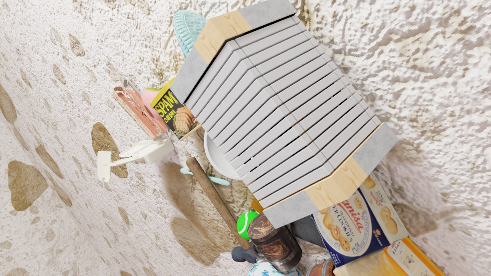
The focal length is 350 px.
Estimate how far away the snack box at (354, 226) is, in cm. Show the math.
Endpoints: (321, 239), (391, 203)
Real span ≈ 12.8 cm
Apparent span = √((391 - 321)² + (239 - 203)²) = 79 px
Distance from the camera = focal length · real span / apparent span = 350 · 12.8 / 79 = 56.7 cm
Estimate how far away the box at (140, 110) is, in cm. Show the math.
Endpoints: (117, 86), (161, 137)
Real span ≈ 17.7 cm
Apparent span = √((161 - 117)² + (137 - 86)²) = 67 px
Distance from the camera = focal length · real span / apparent span = 350 · 17.7 / 67 = 92.5 cm
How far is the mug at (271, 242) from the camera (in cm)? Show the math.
Endpoints: (256, 217), (295, 266)
Real span ≈ 13.7 cm
Apparent span = √((295 - 256)² + (266 - 217)²) = 63 px
Distance from the camera = focal length · real span / apparent span = 350 · 13.7 / 63 = 76.1 cm
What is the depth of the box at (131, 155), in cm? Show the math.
Endpoints: (97, 167), (174, 149)
Real span ≈ 20.9 cm
Apparent span = √((174 - 97)² + (167 - 149)²) = 79 px
Distance from the camera = focal length · real span / apparent span = 350 · 20.9 / 79 = 92.6 cm
